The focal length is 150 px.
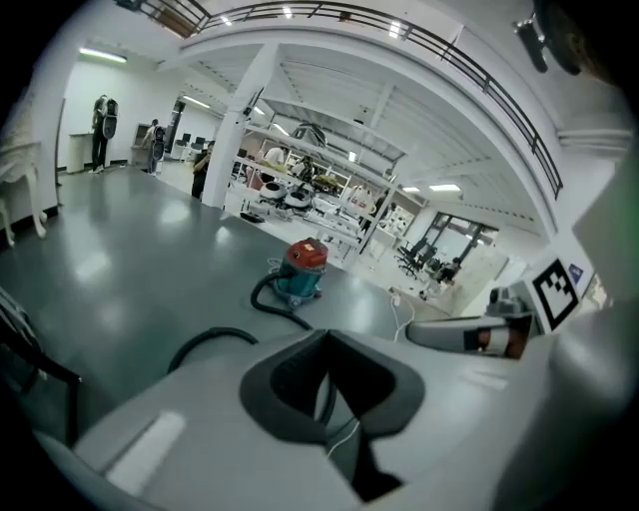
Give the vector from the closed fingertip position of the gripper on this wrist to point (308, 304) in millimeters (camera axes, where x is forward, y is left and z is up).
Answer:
(994, 122, -328)

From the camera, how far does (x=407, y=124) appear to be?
200.1 centimetres

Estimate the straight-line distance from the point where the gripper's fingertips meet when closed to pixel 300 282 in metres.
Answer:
0.916

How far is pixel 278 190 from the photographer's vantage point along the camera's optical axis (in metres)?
1.763

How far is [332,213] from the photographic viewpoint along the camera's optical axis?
7.697 ft

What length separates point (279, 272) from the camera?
85.2cm

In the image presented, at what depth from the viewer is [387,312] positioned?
1440 millimetres

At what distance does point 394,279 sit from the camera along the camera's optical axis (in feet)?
10.537

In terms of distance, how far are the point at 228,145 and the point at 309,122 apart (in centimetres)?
111.7

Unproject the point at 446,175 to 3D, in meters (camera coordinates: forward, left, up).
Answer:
(2.641, -2.844, 1.837)

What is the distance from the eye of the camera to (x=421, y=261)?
13.251ft

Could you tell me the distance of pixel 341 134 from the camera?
5.694ft

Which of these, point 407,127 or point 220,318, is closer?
point 220,318

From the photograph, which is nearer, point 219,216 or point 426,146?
point 219,216

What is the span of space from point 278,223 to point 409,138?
333.5 cm

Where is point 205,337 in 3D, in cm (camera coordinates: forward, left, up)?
(57.0, 57.8, -40.8)

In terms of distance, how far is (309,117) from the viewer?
1.525 m

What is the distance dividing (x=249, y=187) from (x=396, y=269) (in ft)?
13.291

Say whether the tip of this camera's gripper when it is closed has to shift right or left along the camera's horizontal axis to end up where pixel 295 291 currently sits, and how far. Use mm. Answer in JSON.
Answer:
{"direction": "left", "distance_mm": 204}

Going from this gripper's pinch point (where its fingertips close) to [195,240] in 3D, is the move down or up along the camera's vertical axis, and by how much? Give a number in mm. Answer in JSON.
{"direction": "up", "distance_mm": 184}

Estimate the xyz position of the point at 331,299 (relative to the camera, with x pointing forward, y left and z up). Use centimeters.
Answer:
(127.8, -7.7, -39.4)

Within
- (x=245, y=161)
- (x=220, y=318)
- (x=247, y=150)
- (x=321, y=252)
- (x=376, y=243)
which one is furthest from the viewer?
(x=247, y=150)

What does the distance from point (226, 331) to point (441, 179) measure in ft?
16.096

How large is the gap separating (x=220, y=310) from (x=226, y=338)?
7.18 inches

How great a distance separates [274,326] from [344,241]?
1249 millimetres

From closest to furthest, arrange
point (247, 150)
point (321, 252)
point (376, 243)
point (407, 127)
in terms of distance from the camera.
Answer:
point (321, 252) < point (407, 127) < point (376, 243) < point (247, 150)

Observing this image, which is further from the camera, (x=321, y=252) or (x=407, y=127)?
(x=407, y=127)
